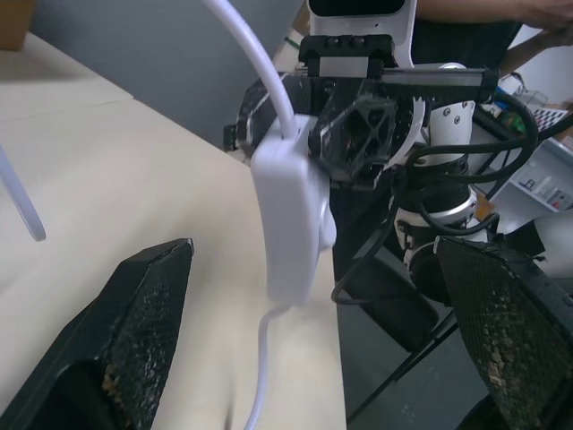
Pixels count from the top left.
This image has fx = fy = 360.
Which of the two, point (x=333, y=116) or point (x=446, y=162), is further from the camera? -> point (x=446, y=162)
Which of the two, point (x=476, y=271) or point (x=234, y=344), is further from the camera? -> point (x=234, y=344)
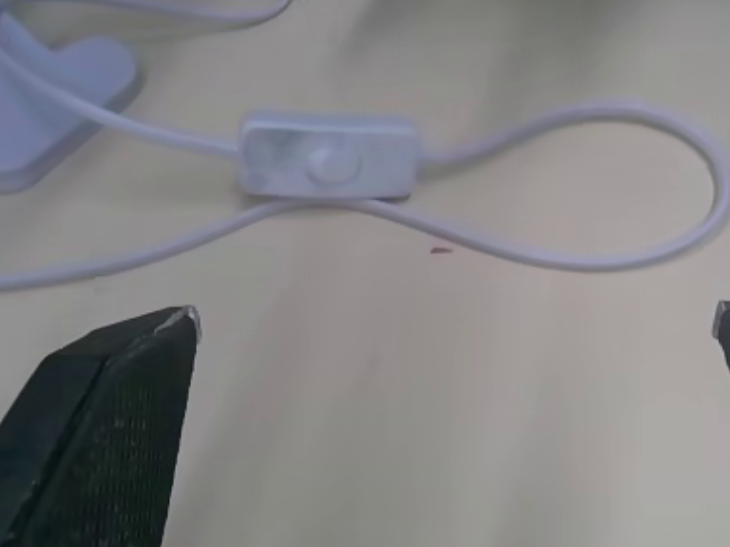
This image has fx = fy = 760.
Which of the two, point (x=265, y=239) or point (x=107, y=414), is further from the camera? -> point (x=265, y=239)
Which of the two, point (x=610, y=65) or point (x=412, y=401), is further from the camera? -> point (x=610, y=65)
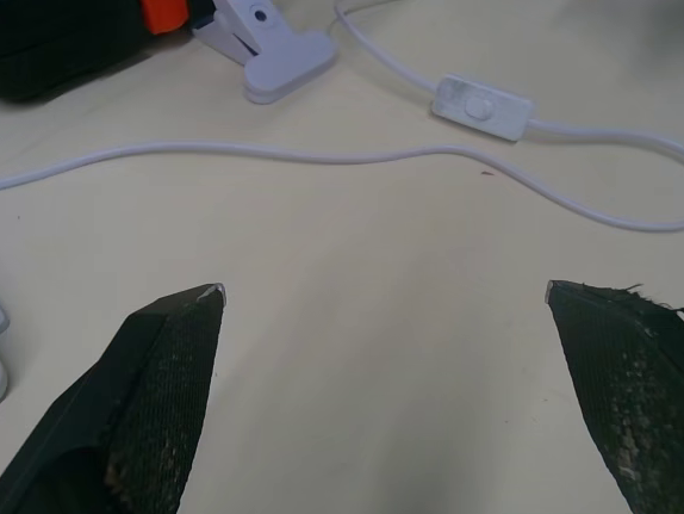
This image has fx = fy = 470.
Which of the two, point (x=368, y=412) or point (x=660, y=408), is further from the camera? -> point (x=368, y=412)
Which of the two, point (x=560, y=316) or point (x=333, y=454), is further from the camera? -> point (x=333, y=454)
